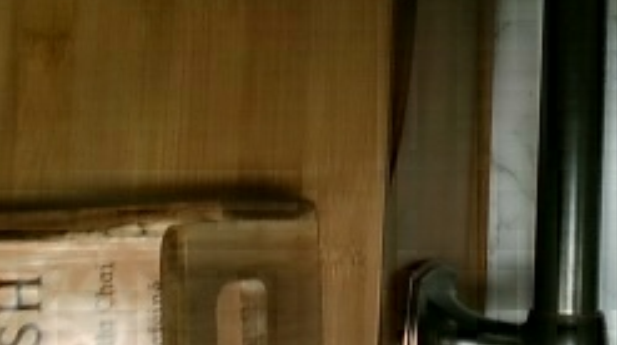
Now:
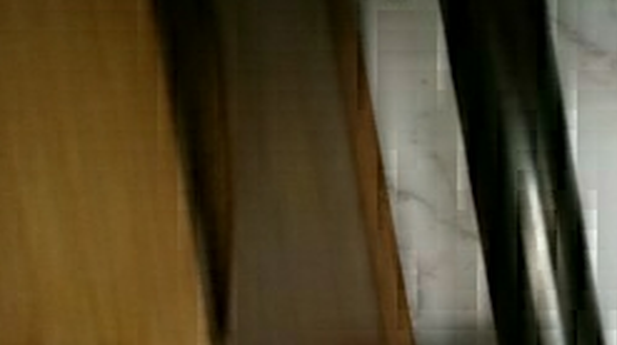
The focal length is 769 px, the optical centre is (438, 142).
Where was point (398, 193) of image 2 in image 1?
[496, 166]
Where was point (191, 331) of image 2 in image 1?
[378, 174]
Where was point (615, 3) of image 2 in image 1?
out of view
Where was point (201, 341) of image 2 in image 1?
[381, 180]
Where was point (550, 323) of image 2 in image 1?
[570, 237]
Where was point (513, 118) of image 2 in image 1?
[573, 113]
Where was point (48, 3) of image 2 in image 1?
out of view
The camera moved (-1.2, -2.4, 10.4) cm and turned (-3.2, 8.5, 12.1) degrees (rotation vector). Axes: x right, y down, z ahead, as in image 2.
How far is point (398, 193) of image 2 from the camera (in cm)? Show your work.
Same point in image 1: (496, 166)
Lens distortion: small
Without the rotation = (496, 166) rotated by (3.2, -8.5, -12.1) degrees = (382, 123)
Shift in y = 123 - 193 = -70 px
Pixels from centre = 123 - 142 = -19 px
Depth = (focal length * move down - pixels from centre * move ahead) / shift = (769 * (-2.4) - (-19) * 10.4) / (-70) = (-1845.6 - (-197.6)) / (-70) = -1648 / (-70) = 23.5 cm
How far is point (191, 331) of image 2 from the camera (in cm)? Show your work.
Same point in image 1: (378, 174)
Lens distortion: small
Without the rotation = (378, 174) rotated by (3.2, -8.5, -12.1) degrees = (266, 156)
Shift in y = 156 - 331 = -175 px
Pixels from centre = 156 - 142 = 14 px
Depth = (focal length * move down - pixels from centre * move ahead) / shift = (769 * (-2.4) - 14 * 10.4) / (-175) = (-1845.6 - 145.6) / (-175) = -1991.2 / (-175) = 11.4 cm
